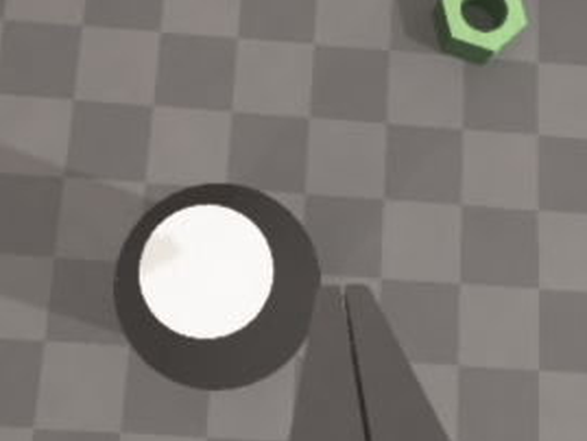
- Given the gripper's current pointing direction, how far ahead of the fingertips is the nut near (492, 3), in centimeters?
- 25.5 cm
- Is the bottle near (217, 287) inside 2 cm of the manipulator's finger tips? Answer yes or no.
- no
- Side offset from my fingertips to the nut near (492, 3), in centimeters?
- right 10.1 cm
